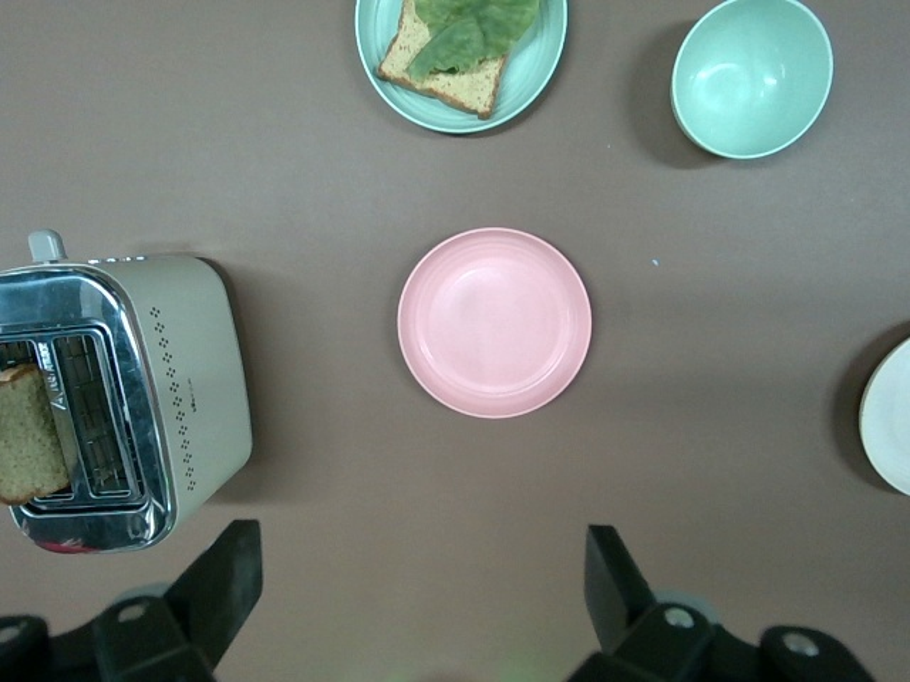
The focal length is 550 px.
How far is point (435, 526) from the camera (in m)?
0.640
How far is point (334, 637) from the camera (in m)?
0.678
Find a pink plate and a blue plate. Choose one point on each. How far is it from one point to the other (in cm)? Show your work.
Pink plate: at (494, 309), depth ≈ 58.5 cm
Blue plate: at (532, 63), depth ≈ 52.6 cm
Gap across the image ≈ 23.5 cm
Depth gap = 58.5 - 52.6 = 5.9 cm
Straight-line distance = √(gap across the image² + depth gap²) = √(23.5² + 5.9²) = 24.2 cm
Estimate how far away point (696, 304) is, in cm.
57.1
